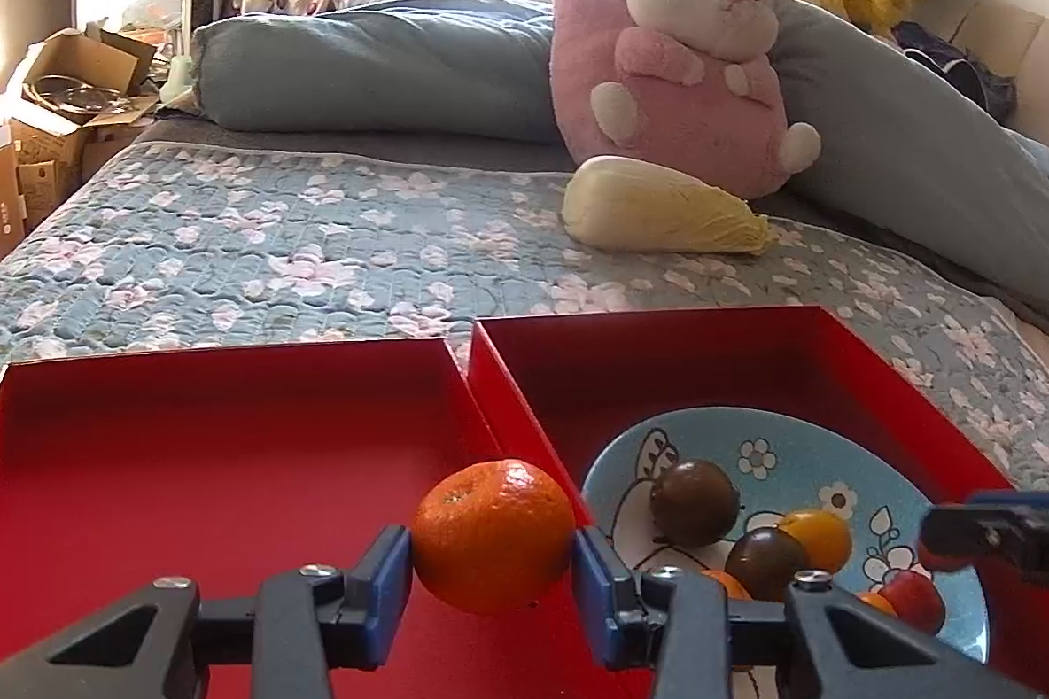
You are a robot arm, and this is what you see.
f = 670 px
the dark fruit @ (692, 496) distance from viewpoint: 27.5 centimeters
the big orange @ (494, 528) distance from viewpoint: 13.7 centimeters
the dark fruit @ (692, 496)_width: 3.8 centimeters
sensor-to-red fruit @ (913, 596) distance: 23.4 centimeters
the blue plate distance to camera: 32.6 centimeters
